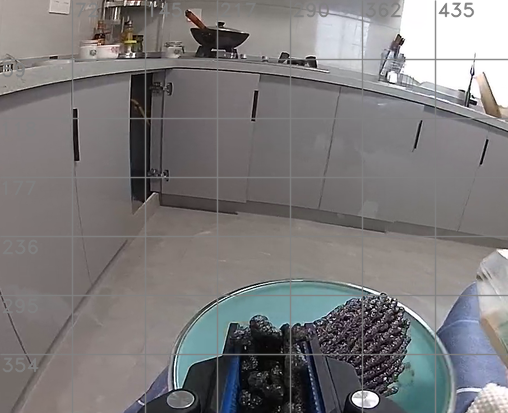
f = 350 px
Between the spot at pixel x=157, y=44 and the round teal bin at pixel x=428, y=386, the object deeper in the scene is the spot at pixel x=157, y=44.
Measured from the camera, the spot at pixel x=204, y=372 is 88mm away.
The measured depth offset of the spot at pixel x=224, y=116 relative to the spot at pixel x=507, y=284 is 1484mm.
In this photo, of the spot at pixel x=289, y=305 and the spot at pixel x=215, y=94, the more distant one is the spot at pixel x=215, y=94.
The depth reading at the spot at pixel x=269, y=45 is 1974mm.
